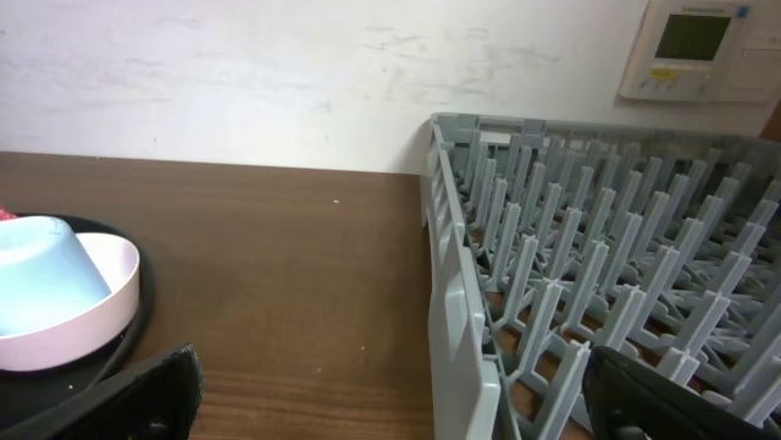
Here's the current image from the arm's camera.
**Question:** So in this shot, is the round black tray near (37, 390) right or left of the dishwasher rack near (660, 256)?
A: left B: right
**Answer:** A

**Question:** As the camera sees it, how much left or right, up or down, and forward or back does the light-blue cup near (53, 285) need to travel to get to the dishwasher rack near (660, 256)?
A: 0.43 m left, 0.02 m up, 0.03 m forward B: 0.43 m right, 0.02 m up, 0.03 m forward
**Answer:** B

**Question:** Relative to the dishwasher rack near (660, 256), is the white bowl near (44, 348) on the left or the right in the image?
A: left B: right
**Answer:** A

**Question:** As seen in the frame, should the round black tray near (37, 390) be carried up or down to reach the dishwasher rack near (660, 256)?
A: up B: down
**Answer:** A

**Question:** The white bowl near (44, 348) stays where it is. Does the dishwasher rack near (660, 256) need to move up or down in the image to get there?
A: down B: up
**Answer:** A

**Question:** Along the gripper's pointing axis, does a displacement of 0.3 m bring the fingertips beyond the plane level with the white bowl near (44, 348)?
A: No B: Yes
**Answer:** B

